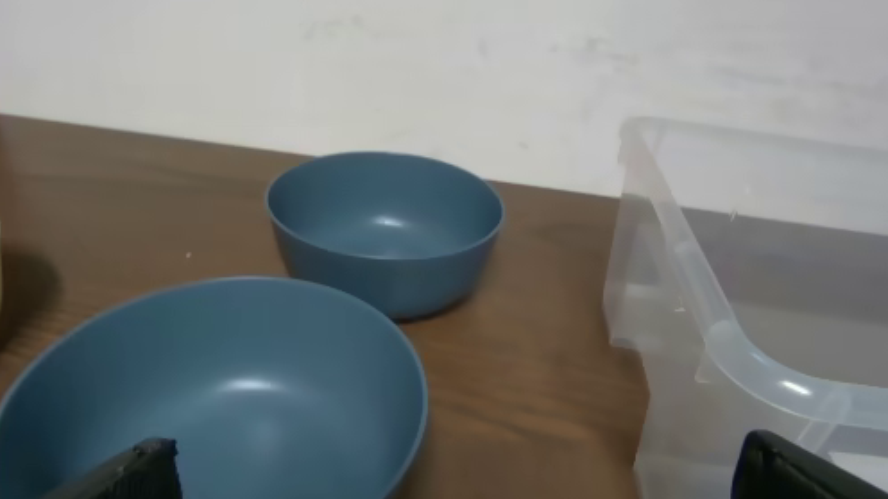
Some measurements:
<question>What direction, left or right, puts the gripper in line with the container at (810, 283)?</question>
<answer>right</answer>
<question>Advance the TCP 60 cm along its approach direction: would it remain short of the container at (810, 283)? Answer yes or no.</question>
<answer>no</answer>
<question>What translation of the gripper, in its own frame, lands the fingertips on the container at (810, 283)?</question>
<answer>right by 27.5 cm / down by 13.6 cm / forward by 31.5 cm</answer>
